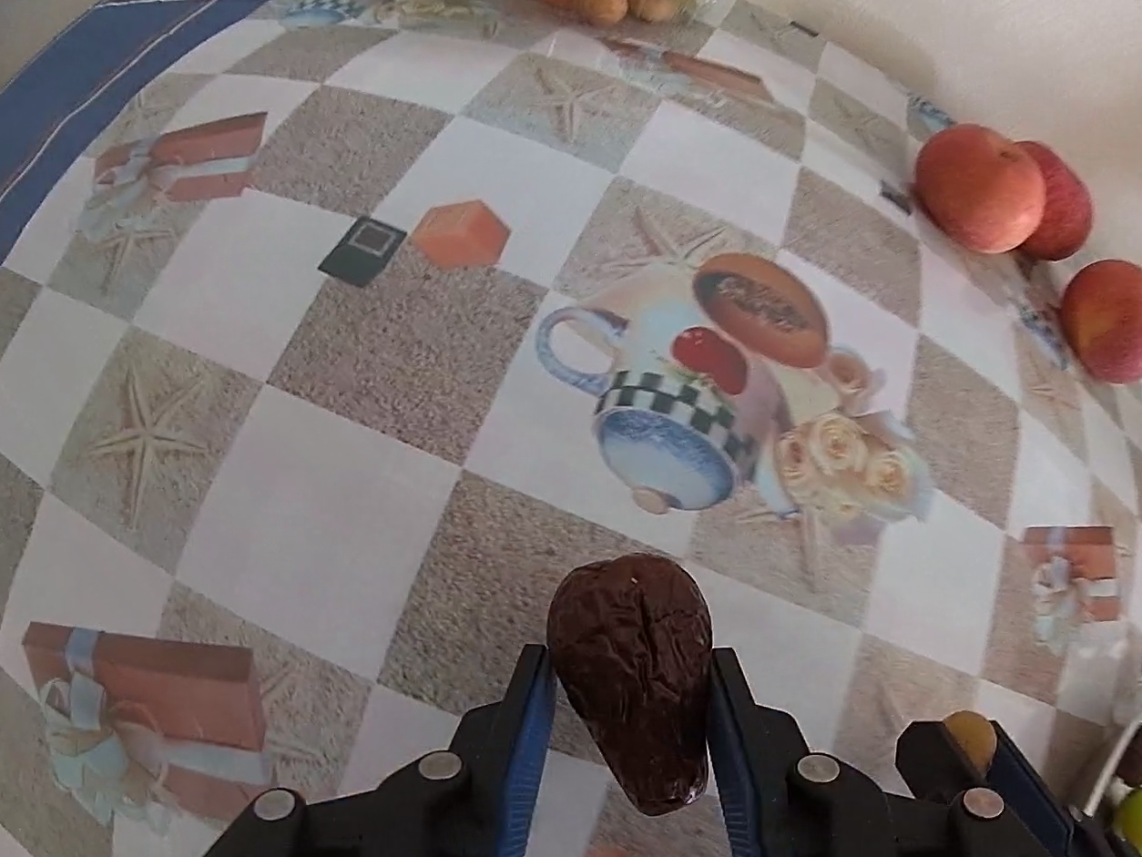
**Question:** To pick up the dark wrinkled date-like fruit @ x=629, y=630, how wide is it across?
**Answer:** 3 centimetres

